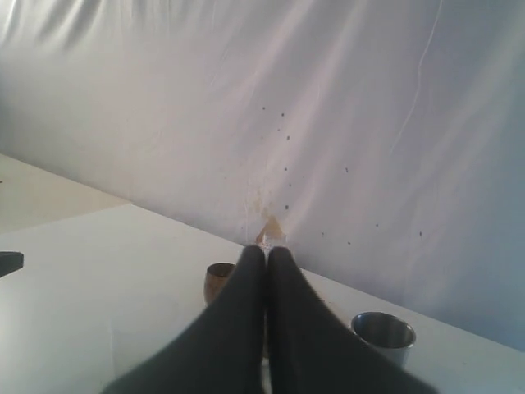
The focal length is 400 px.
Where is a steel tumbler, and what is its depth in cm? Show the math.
Position in the image: (383, 332)
Edge pixels: (357, 314), (410, 349)
Span in the image = √((410 - 357)² + (349 - 314)²) = 64 px
Actual span ≈ 8.9 cm
Depth = focal length × actual span / span in the image = 400 × 8.9 / 64 = 55.6 cm
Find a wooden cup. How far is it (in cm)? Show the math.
Position in the image: (216, 278)
Edge pixels: (204, 296), (223, 263)
Span in the image = √((223 - 204)² + (296 - 263)²) = 38 px
Actual span ≈ 8.2 cm
Depth = focal length × actual span / span in the image = 400 × 8.2 / 38 = 86.3 cm
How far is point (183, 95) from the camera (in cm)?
110.7
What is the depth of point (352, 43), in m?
0.835
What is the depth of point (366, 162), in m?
0.885
